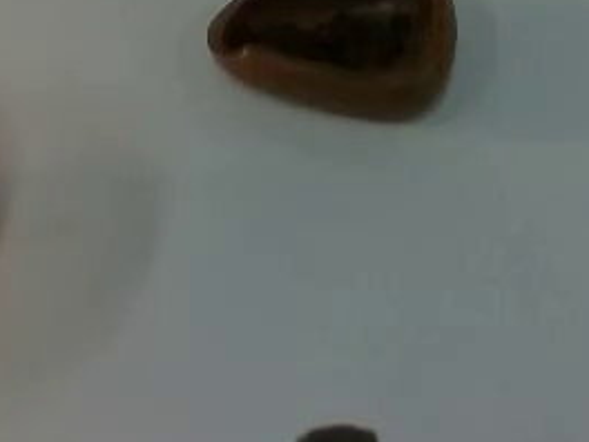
* **the spot at (x=483, y=195) z-depth:** 48cm
* **depth reading for the brown cup at (x=333, y=34):** 52cm
* **point-to-point distance the brown cup at (x=333, y=34)–the spot at (x=483, y=195):** 9cm
* **distance between the spot at (x=402, y=242) and the spot at (x=132, y=293):** 9cm
* **viewer distance to the spot at (x=132, y=293):** 47cm
* **the spot at (x=273, y=59) distance from viewpoint:** 51cm
